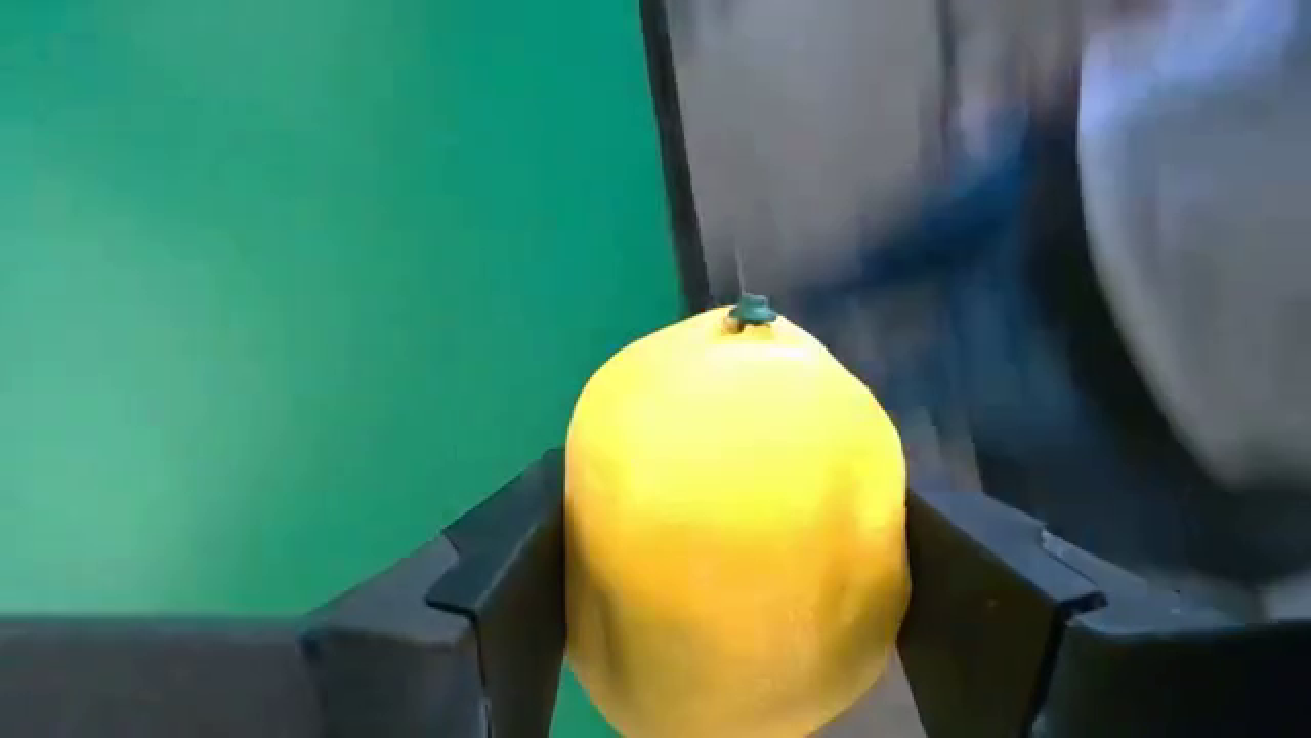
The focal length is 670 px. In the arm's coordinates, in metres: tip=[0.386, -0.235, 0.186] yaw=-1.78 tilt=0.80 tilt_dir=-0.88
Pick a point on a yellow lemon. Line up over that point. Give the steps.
Yellow lemon: pixel (736, 515)
Spot straight below the gripper: (442, 521)
Offset right in the image ≈ -0.017 m (measured in the arm's xy plane; from this camera angle, the point appears right of the landing spot)
Offset up in the image ≈ -0.005 m
Image right, in the arm's axes = (cos(yaw), sin(yaw)) = (cos(-1.78), sin(-1.78)) = (-0.208, -0.978)
Image up, in the arm's axes = (-sin(yaw), cos(yaw)) = (0.978, -0.208)
Move = offset right * image right + offset up * image up = -0.017 * (-0.208, -0.978) + (-0.005) * (0.978, -0.208) = (-0.001, 0.018) m
Target = tip + move = (0.386, -0.235) + (-0.001, 0.018) = (0.385, -0.217) m
Length of the move = sqrt((-0.001)^2 + 0.018^2) = 0.018 m
Lined up to begin with (within 0.02 m)? 0.018 < 0.02, so yes
